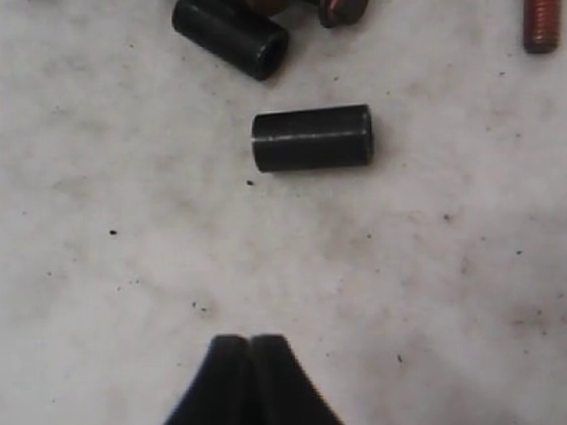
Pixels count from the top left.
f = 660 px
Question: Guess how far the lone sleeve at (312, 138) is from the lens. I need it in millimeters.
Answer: 189

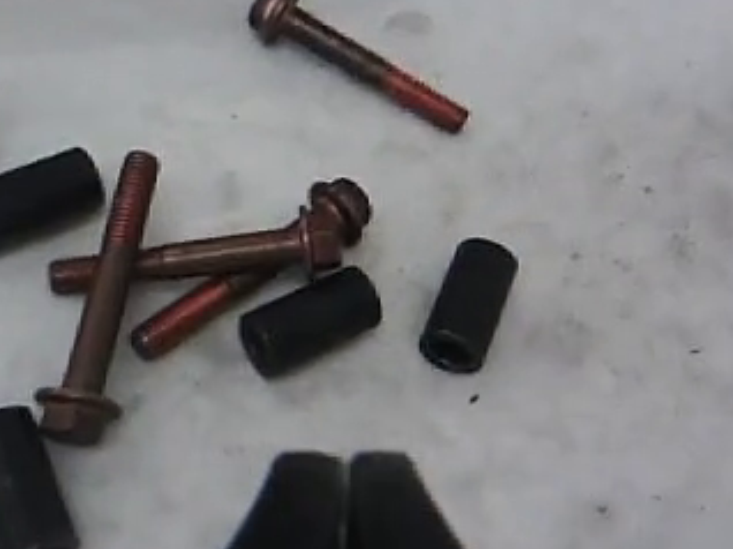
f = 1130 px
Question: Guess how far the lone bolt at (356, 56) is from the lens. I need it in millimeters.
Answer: 341

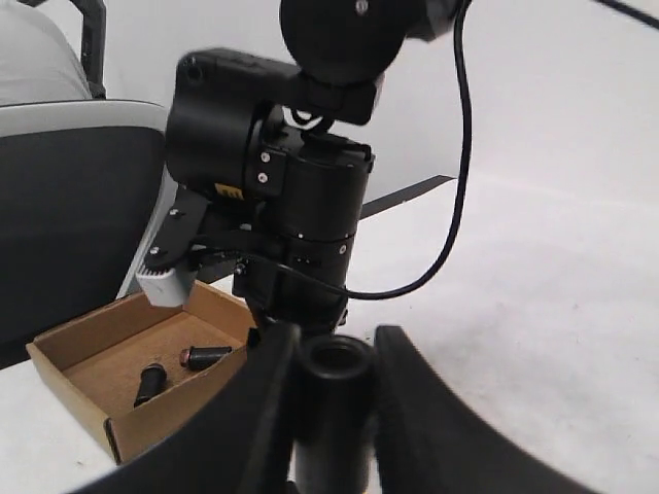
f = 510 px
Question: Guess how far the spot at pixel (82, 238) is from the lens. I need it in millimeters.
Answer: 740

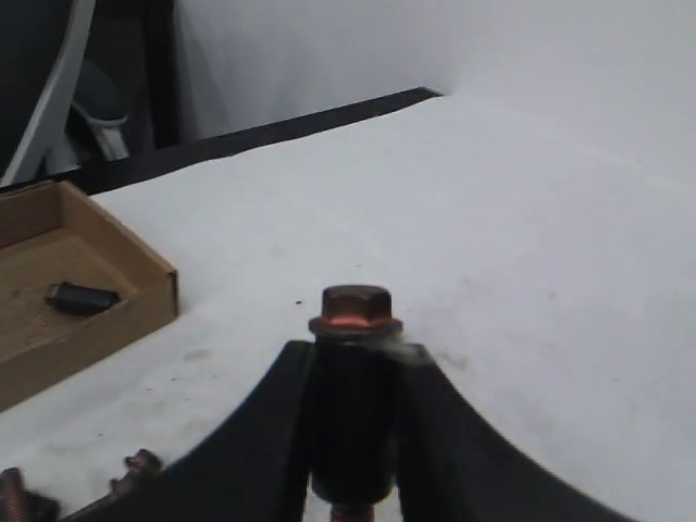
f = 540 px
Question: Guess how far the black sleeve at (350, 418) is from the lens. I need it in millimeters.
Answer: 107

